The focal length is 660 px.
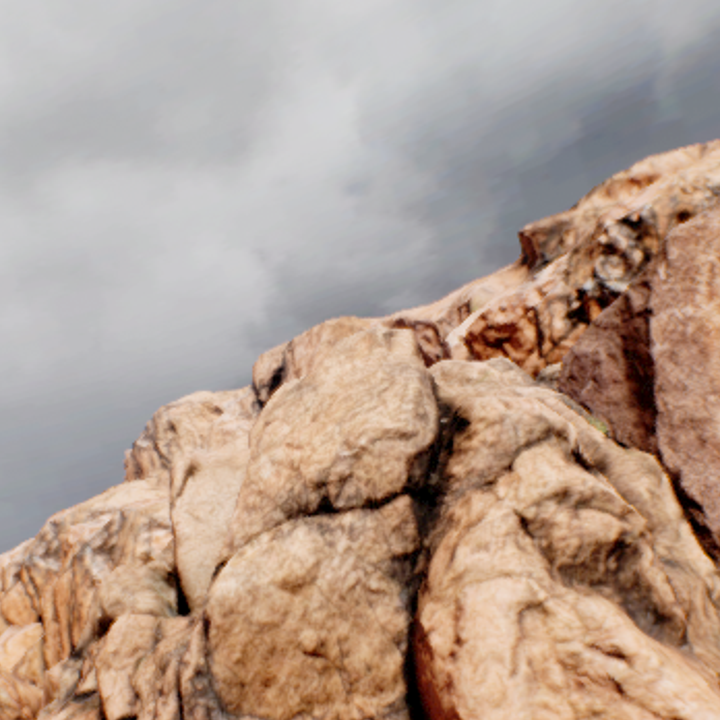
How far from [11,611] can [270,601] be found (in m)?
70.2

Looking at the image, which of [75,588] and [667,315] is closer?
[667,315]

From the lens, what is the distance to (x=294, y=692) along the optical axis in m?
6.17

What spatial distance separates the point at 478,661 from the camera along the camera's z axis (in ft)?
15.9

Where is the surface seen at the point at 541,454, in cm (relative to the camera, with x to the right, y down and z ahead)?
(156, 86, 584)

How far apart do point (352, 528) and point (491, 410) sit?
1.73m

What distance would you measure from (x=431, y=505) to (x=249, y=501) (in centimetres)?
199

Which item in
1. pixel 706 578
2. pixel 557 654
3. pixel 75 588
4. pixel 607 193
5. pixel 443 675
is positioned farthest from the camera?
pixel 607 193

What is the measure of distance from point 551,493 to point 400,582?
1652 millimetres

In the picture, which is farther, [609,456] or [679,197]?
[679,197]

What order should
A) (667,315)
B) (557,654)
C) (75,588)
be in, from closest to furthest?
(557,654) < (667,315) < (75,588)

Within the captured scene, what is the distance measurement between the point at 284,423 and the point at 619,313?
4361 millimetres

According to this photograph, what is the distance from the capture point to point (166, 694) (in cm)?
690

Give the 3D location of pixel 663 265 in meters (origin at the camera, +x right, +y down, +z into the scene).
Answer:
(3.46, -1.02, 8.04)

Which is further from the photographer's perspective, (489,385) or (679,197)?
(679,197)

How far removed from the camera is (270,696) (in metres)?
6.23

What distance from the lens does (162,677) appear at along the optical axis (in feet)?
23.4

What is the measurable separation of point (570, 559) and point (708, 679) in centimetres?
121

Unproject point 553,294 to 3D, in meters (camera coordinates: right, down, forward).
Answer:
(17.81, -5.60, 64.14)

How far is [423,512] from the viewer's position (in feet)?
20.7

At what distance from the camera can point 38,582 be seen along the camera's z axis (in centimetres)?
6202

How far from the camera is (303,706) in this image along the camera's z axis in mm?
6151

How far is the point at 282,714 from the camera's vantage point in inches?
243
